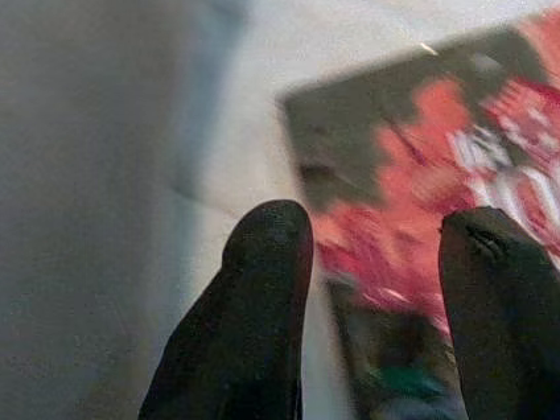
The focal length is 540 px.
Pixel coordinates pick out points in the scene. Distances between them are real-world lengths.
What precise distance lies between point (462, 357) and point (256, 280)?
0.04 meters

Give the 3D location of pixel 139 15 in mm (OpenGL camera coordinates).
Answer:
(-36, 50, -142)

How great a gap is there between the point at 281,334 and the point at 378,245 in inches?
4.23

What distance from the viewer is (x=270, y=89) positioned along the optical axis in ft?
0.71

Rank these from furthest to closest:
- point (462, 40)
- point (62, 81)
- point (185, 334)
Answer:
1. point (462, 40)
2. point (62, 81)
3. point (185, 334)

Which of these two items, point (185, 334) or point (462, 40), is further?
point (462, 40)

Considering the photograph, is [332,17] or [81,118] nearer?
[81,118]

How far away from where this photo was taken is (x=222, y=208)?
0.638 feet

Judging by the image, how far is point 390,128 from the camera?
185 mm

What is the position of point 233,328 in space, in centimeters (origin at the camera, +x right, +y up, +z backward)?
(-0.6, -1.5, -6.8)

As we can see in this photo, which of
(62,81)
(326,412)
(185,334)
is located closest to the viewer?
(185,334)

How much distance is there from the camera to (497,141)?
0.570ft

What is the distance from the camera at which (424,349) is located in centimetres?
15.6

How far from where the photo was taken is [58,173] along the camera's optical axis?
0.11 m

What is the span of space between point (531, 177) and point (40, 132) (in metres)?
0.14

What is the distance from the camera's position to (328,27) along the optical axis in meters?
0.22

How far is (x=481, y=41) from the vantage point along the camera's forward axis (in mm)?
192

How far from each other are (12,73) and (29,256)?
0.04 m

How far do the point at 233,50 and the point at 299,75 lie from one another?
0.03 metres

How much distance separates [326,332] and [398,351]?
0.072 feet

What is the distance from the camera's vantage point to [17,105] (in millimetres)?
106

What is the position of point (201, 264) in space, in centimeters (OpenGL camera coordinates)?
(-2.6, -1.9, -18.7)
